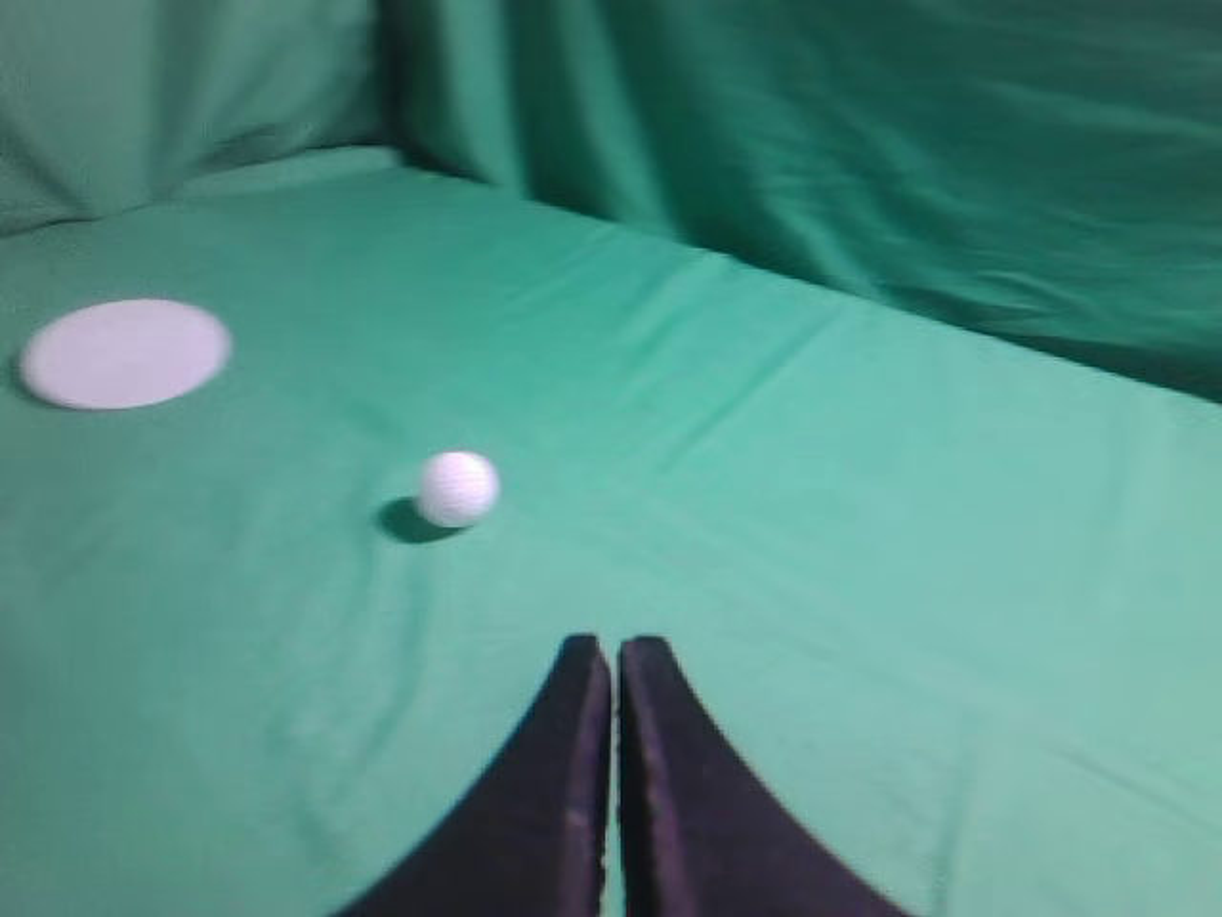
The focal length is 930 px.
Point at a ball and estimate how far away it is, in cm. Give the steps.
Location: (461, 486)
Edge pixels: (421, 489), (499, 489)
Size in pixels = 499 - 421 = 78 px
Actual size ≈ 4.1 cm
Distance = focal length · actual size / size in pixels = 930 · 4.1 / 78 = 48.9 cm
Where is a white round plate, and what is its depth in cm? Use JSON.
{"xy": [128, 352], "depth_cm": 63.8}
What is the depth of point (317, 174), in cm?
94.7
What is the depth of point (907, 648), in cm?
45.2
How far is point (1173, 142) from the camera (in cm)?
61.8
